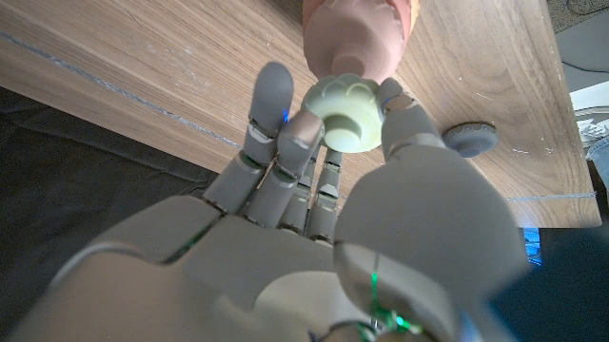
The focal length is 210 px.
### What's the z-distance of pixel x=225, y=198 from the camera in centimetres? Answer in JSON.
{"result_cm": 8.7}

### Which of pixel x=514, y=131 and pixel x=542, y=22 is at the greater distance from the camera? Answer in JSON.
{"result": "pixel x=514, y=131"}

### Work out how far pixel x=132, y=161 is from the camera's viewpoint. (Unit: centimetres) Answer in JSON.
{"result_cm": 56.4}

### how far is pixel x=496, y=169 from pixel x=403, y=107 in real life
(Unit: centimetres) Answer in JSON.
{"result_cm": 37.3}

### distance camera pixel x=403, y=107
(Unit: centimetres) Answer in JSON.
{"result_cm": 9.2}

### How far is pixel x=81, y=36 from me, looking through this camera in centimetres? Answer in JSON.
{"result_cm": 27.6}

### How far back from the lens is pixel x=496, y=169 in centimetres? Answer in JSON.
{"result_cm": 35.0}

